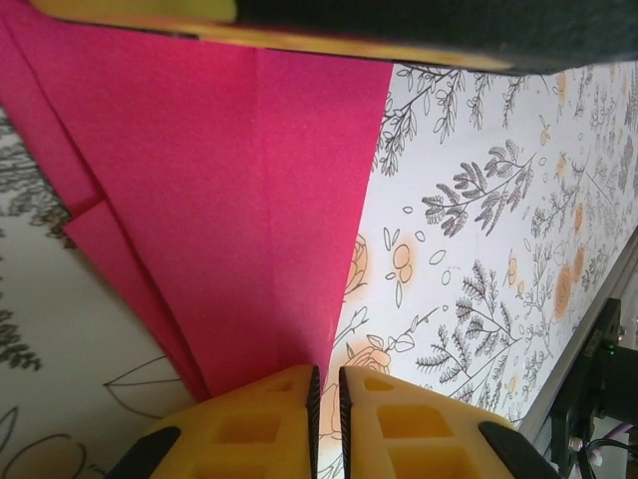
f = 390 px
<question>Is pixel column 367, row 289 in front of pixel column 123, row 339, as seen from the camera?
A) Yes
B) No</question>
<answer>B) No</answer>
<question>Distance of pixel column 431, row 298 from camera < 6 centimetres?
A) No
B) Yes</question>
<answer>A) No</answer>
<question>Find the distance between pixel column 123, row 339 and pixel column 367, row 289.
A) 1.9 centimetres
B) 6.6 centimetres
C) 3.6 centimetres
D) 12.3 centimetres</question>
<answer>B) 6.6 centimetres</answer>
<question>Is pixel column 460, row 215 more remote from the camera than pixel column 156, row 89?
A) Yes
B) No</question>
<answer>A) Yes</answer>
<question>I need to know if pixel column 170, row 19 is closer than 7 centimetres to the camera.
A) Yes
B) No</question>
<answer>A) Yes</answer>
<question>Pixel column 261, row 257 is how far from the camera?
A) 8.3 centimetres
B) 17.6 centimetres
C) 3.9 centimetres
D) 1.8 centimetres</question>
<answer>A) 8.3 centimetres</answer>
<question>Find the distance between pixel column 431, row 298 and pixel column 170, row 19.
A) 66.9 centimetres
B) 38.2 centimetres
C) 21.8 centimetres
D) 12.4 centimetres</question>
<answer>D) 12.4 centimetres</answer>
